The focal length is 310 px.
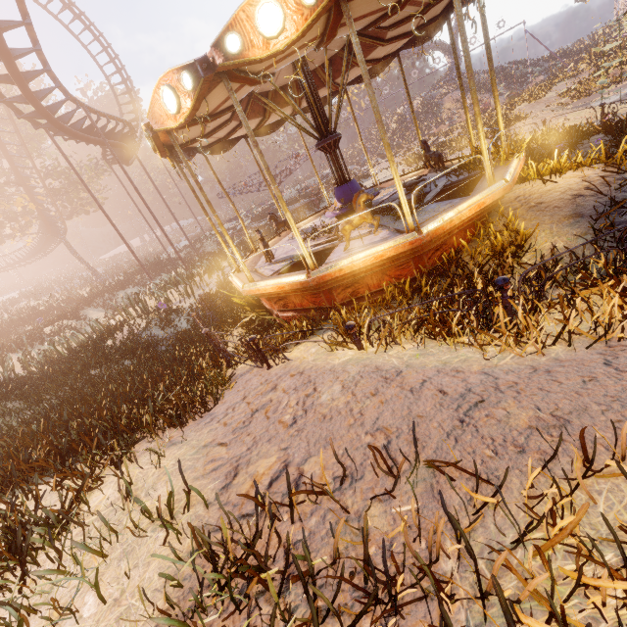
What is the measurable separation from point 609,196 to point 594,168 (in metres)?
1.10

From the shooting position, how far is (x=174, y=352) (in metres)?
9.35

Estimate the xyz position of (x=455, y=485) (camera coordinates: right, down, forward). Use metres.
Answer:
(0.94, 1.15, 2.09)

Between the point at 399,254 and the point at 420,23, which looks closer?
the point at 399,254

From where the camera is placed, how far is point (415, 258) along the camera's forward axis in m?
5.88

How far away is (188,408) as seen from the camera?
15.1 feet

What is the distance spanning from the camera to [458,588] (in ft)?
5.26

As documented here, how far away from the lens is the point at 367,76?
4516 millimetres

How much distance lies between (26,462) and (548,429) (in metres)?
6.34

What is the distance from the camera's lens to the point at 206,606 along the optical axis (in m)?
1.86

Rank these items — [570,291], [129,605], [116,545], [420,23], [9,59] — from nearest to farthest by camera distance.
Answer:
1. [129,605]
2. [116,545]
3. [570,291]
4. [420,23]
5. [9,59]

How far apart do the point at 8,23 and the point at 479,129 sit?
49.8 feet

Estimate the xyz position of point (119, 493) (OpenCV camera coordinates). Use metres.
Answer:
(-2.07, 1.92, 3.34)

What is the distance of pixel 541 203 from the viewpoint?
18.6ft

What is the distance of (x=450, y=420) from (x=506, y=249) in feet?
13.2

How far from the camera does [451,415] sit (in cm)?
260

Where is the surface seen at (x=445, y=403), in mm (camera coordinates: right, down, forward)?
(1159, 789, 2758)

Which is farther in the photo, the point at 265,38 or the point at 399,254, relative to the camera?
the point at 399,254

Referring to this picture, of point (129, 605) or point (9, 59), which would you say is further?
point (9, 59)

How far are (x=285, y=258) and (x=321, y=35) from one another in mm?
4511

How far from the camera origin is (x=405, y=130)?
146 feet

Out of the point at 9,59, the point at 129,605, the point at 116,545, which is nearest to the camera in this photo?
the point at 129,605

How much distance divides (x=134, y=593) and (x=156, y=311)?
12.8 metres
